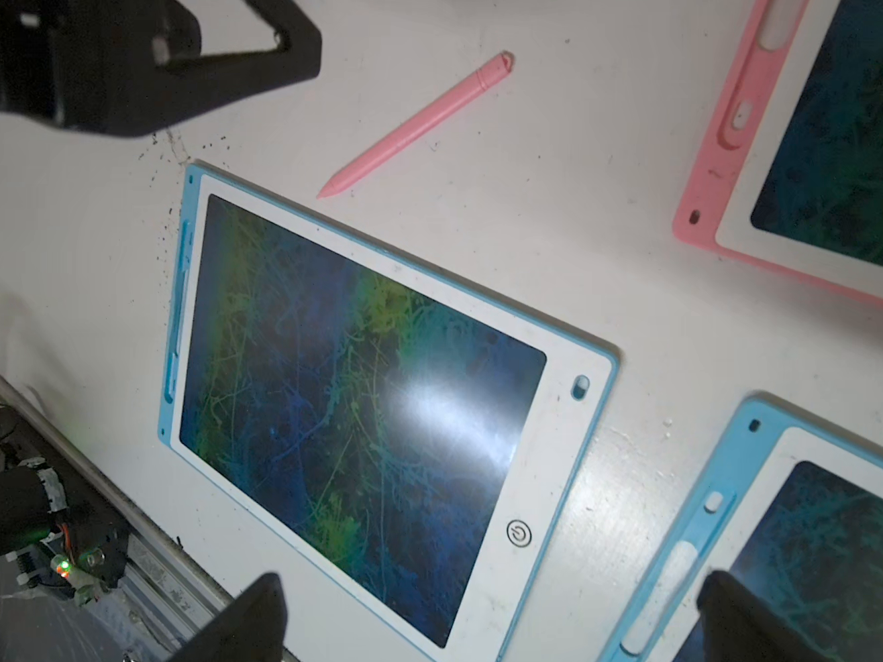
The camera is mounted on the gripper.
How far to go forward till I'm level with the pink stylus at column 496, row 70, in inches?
Something like 6.4 inches.
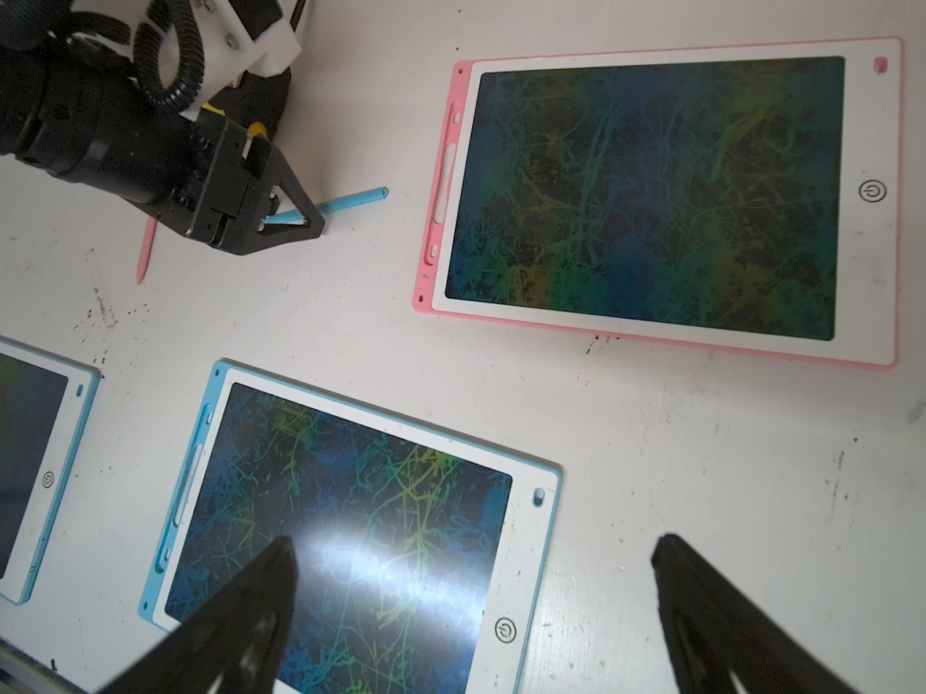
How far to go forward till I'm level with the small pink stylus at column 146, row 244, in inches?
Something like 11.3 inches.
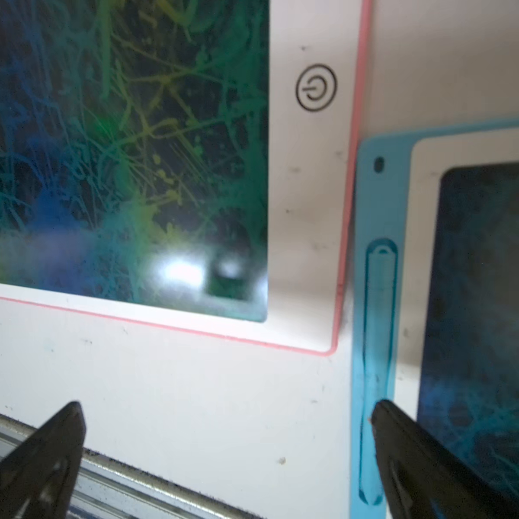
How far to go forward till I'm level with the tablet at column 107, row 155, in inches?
Something like 2.7 inches.
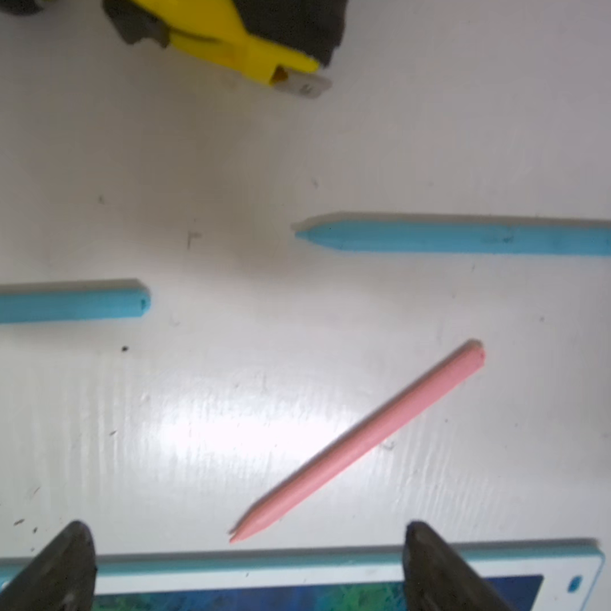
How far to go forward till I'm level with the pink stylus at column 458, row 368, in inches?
Something like 2.3 inches.
